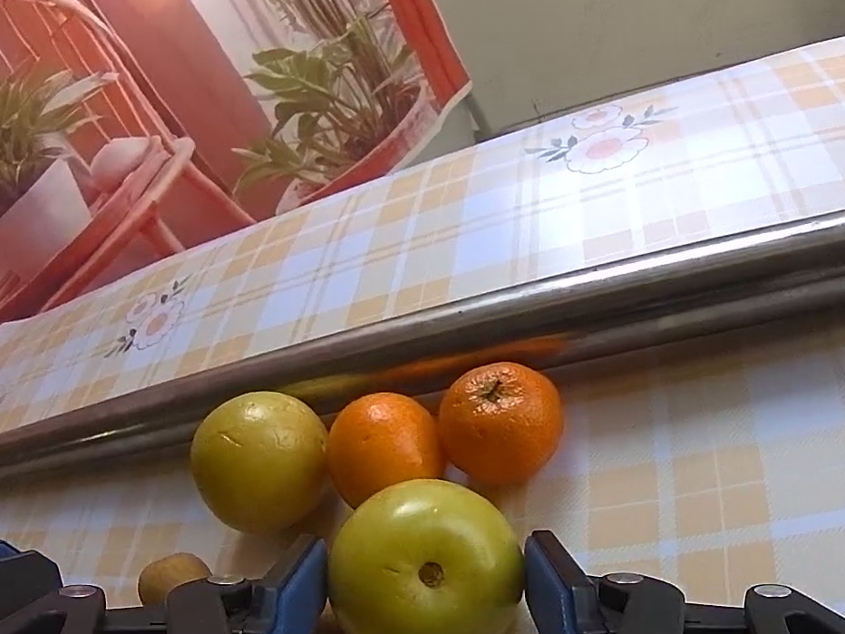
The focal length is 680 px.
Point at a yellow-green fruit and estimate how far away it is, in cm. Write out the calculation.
Location: (257, 453)
Edges: (257, 392), (257, 532)
Size in pixels = 532 - 392 = 140 px
True size ≈ 4.6 cm
Distance = focal length · true size / size in pixels = 680 · 4.6 / 140 = 22.3 cm
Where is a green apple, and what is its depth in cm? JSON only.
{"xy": [423, 577], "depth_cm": 13.0}
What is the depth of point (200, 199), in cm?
81.6
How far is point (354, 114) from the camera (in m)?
0.95
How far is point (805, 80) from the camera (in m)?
0.26
